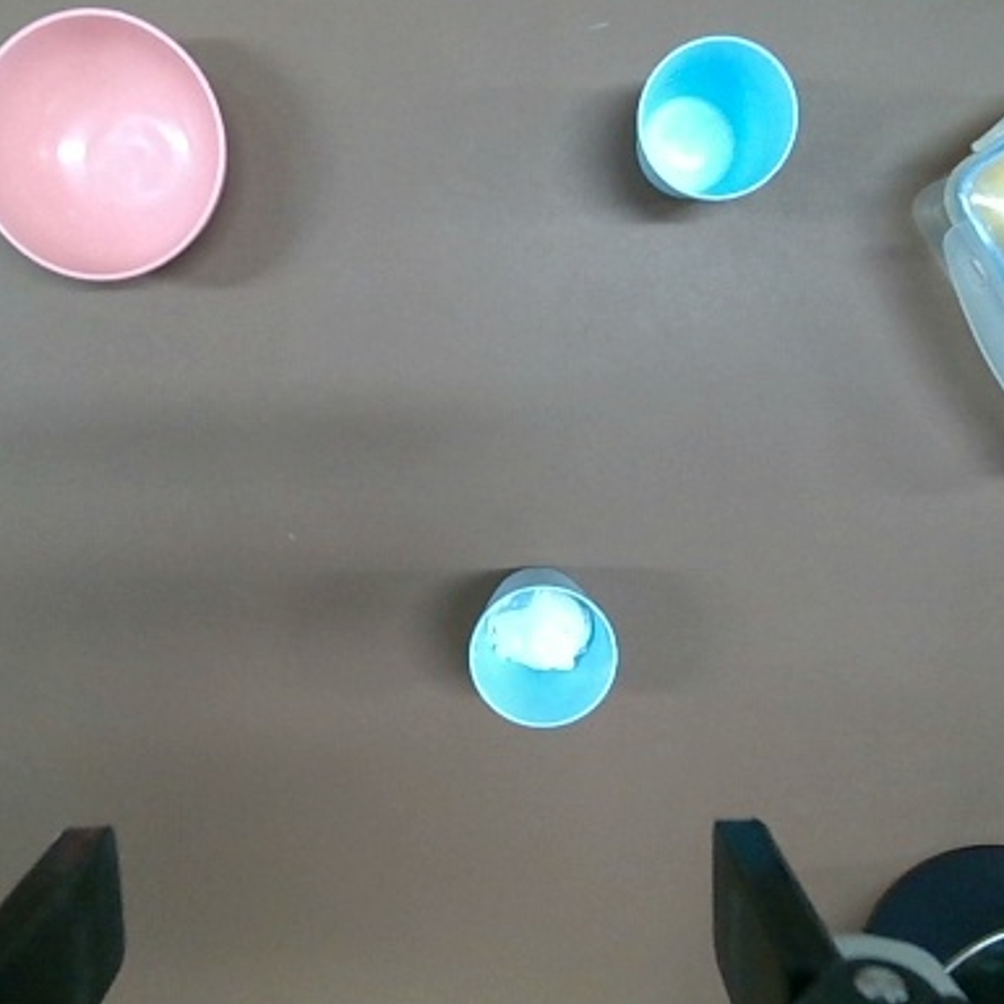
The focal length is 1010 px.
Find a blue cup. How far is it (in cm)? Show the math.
Position in the image: (721, 100)
Opposite edges: (717, 37), (717, 199)
Size in the image = 199 − 37 = 162 px
Actual size ≈ 8.2 cm
Depth = focal length × actual size / size in the image = 1010 × 8.2 / 162 = 51.1 cm
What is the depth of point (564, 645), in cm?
56.8
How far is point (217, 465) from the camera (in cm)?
59.3
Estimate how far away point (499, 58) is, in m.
0.557
